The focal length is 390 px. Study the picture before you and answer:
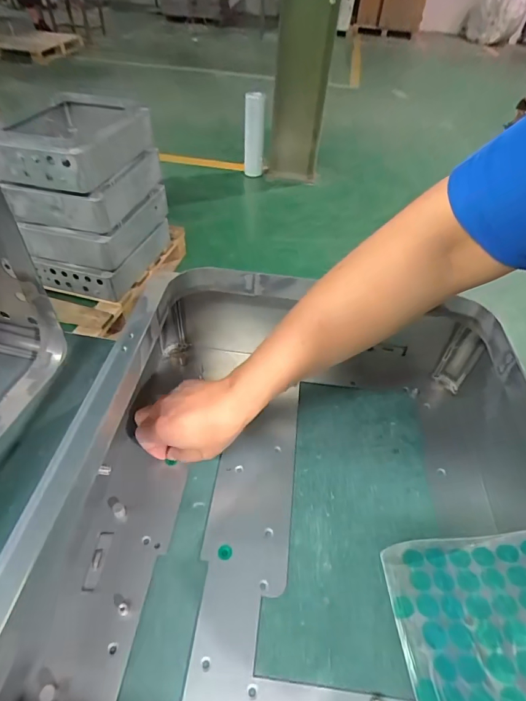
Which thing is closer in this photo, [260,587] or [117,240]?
[260,587]

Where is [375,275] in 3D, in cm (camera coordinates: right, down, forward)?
(7.9, -5.3, 27.7)

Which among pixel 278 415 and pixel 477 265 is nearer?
pixel 477 265

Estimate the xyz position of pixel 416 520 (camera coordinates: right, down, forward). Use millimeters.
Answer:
(137, 152, 353)

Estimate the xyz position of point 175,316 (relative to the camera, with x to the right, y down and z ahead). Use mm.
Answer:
(-103, -40, 462)

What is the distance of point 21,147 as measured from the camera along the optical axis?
3.687ft

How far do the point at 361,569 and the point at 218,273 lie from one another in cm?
28.7

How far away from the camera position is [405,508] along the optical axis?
36.1 centimetres

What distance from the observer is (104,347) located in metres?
0.47

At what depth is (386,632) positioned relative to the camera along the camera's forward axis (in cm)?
29.5

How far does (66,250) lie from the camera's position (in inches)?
52.30

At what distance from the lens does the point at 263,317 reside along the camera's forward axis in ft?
1.48

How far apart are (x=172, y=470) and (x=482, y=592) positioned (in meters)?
0.26

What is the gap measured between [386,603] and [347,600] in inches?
1.21

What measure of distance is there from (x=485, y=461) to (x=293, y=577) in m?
0.22

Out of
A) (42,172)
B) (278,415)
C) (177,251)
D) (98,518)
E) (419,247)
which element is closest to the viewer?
(419,247)

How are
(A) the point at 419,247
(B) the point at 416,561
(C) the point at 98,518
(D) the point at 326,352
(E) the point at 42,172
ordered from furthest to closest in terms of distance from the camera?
(E) the point at 42,172 → (C) the point at 98,518 → (D) the point at 326,352 → (A) the point at 419,247 → (B) the point at 416,561

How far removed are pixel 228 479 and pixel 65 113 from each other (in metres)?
1.60

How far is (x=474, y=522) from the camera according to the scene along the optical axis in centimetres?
34.4

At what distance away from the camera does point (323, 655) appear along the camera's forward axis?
0.28 m

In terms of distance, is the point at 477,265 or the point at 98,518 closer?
the point at 477,265

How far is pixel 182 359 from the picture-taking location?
0.47m

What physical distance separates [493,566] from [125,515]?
27.5 cm
